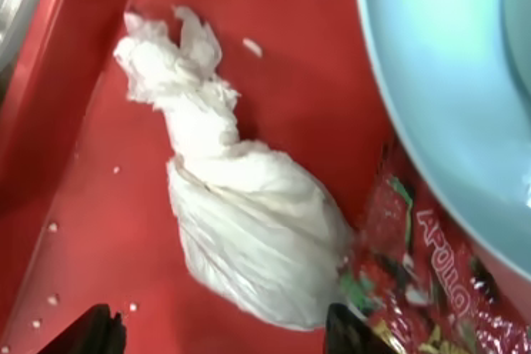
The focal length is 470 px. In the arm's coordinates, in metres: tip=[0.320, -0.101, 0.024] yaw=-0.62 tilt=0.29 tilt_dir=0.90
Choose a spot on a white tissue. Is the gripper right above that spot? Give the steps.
White tissue: pixel (237, 229)
Going straight down, the gripper lands at: (218, 293)
Error right in the picture ≈ 0.004 m
Error up in the picture ≈ 0.017 m
Picture right, in the arm's axes = (cos(yaw), sin(yaw)) = (cos(-0.62), sin(-0.62)) = (0.814, -0.581)
Picture up, in the arm's axes = (-sin(yaw), cos(yaw)) = (0.581, 0.814)
Move = error right * picture right + error up * picture up = 0.004 * (0.814, -0.581) + 0.017 * (0.581, 0.814) = (0.013, 0.012) m
New position = tip + move = (0.320, -0.101) + (0.013, 0.012) = (0.333, -0.089) m
Length of the move = sqrt(0.013^2 + 0.012^2) = 0.018 m
Lined up (within 0.02 m)? 0.018 < 0.02, so yes
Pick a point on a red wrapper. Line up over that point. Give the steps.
Red wrapper: pixel (437, 314)
Going straight down, the gripper lands at: (218, 293)
Error right in the picture ≈ 0.055 m
Error up in the picture ≈ -0.006 m
Picture right, in the arm's axes = (cos(yaw), sin(yaw)) = (cos(-0.62), sin(-0.62)) = (0.814, -0.581)
Picture up, in the arm's axes = (-sin(yaw), cos(yaw)) = (0.581, 0.814)
Move = error right * picture right + error up * picture up = 0.055 * (0.814, -0.581) + (-0.006) * (0.581, 0.814) = (0.041, -0.037) m
New position = tip + move = (0.320, -0.101) + (0.041, -0.037) = (0.361, -0.138) m
Length of the move = sqrt(0.041^2 + (-0.037)^2) = 0.055 m
Already lined up (within 0.02 m)? 0.055 >= 0.02, so no
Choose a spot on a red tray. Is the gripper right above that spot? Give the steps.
Red tray: pixel (109, 93)
Going straight down, the gripper lands at: (218, 293)
Error right in the picture ≈ -0.028 m
Error up in the picture ≈ 0.048 m
Picture right, in the arm's axes = (cos(yaw), sin(yaw)) = (cos(-0.62), sin(-0.62)) = (0.814, -0.581)
Picture up, in the arm's axes = (-sin(yaw), cos(yaw)) = (0.581, 0.814)
Move = error right * picture right + error up * picture up = -0.028 * (0.814, -0.581) + 0.048 * (0.581, 0.814) = (0.005, 0.055) m
New position = tip + move = (0.320, -0.101) + (0.005, 0.055) = (0.325, -0.046) m
Length of the move = sqrt(0.005^2 + 0.055^2) = 0.055 m
Lined up (within 0.02 m)? 0.055 >= 0.02, so no
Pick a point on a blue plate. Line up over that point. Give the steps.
Blue plate: pixel (423, 122)
Going straight down, the gripper lands at: (218, 293)
Error right in the picture ≈ 0.048 m
Error up in the picture ≈ 0.041 m
Picture right, in the arm's axes = (cos(yaw), sin(yaw)) = (cos(-0.62), sin(-0.62)) = (0.814, -0.581)
Picture up, in the arm's axes = (-sin(yaw), cos(yaw)) = (0.581, 0.814)
Move = error right * picture right + error up * picture up = 0.048 * (0.814, -0.581) + 0.041 * (0.581, 0.814) = (0.063, 0.005) m
New position = tip + move = (0.320, -0.101) + (0.063, 0.005) = (0.383, -0.096) m
Length of the move = sqrt(0.063^2 + 0.005^2) = 0.063 m
Already lined up (within 0.02 m)? 0.063 >= 0.02, so no
